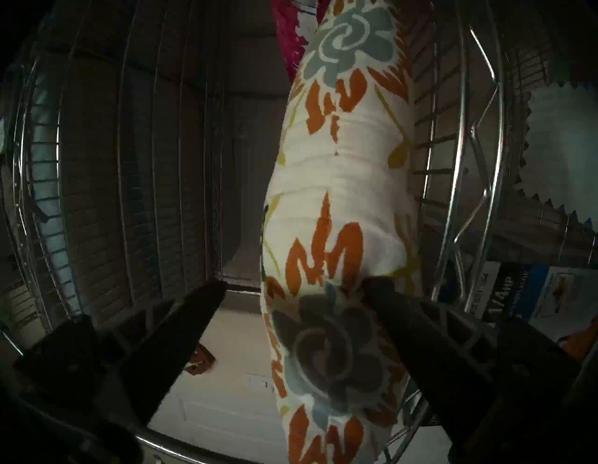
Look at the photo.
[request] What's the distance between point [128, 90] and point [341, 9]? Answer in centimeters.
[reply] 32.5
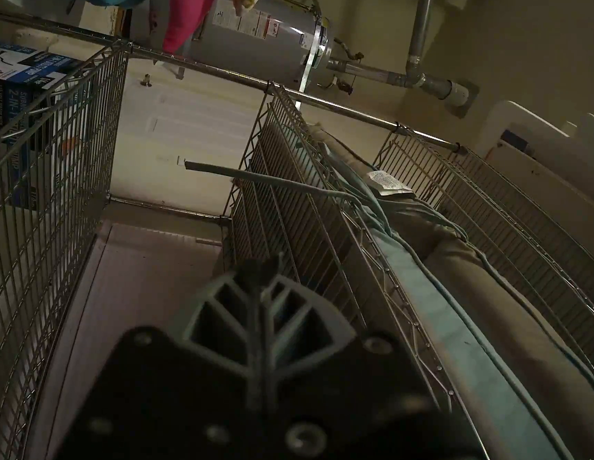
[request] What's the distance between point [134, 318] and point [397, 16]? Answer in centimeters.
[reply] 301.9
